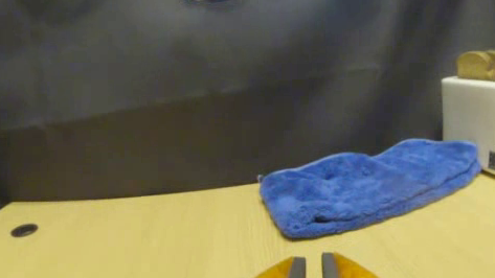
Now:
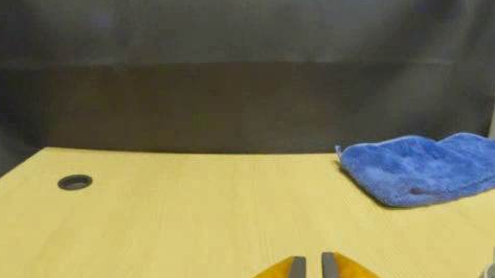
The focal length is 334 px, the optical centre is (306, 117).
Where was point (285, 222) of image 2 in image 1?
[181, 262]
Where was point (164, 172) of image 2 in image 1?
[98, 219]
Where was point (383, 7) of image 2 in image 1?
[287, 21]
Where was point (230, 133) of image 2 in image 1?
[157, 174]
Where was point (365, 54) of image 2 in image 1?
[274, 75]
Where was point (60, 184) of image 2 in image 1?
[12, 233]
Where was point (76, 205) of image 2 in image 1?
[27, 250]
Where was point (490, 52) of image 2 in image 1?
[430, 44]
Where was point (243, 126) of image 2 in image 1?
[167, 166]
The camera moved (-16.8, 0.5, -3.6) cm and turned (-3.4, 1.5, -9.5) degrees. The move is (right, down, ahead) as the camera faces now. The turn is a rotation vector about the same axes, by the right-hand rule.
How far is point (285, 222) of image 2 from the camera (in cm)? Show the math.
In image 1: (181, 262)
Lens distortion: too large to triangulate
Depth by eye ≈ 40.2 cm
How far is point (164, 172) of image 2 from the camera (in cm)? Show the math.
In image 1: (98, 219)
Lens distortion: too large to triangulate
Depth by eye ≈ 51.6 cm
